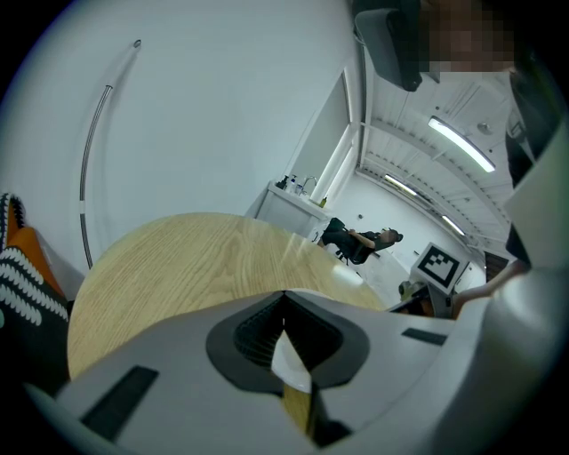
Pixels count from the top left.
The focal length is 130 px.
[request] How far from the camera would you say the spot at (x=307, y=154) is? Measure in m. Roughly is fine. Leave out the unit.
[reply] 1.38
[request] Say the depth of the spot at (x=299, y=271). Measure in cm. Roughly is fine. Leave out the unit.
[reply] 28
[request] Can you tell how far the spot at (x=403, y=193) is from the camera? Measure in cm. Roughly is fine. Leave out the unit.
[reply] 332
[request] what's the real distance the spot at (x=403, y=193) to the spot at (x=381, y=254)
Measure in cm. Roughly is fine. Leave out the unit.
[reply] 206
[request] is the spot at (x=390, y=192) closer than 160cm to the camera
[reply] no
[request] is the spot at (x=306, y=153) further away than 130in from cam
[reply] no
